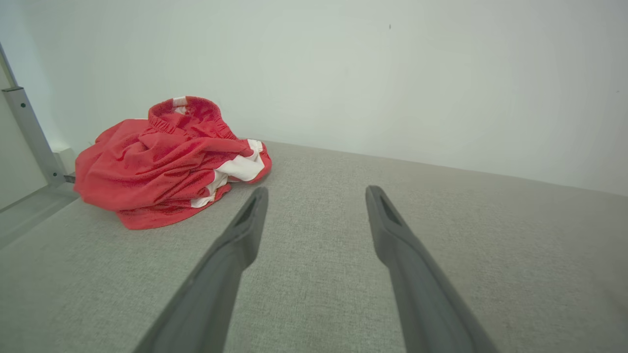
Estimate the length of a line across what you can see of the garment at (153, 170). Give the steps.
Real span ≈ 18.7 cm
Opposite edges: (90, 203), (230, 130)
Span in the image = √((230 - 90)² + (203 - 130)²) = 158 px
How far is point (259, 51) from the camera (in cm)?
58.0
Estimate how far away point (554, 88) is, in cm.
53.7
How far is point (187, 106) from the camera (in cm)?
36.4
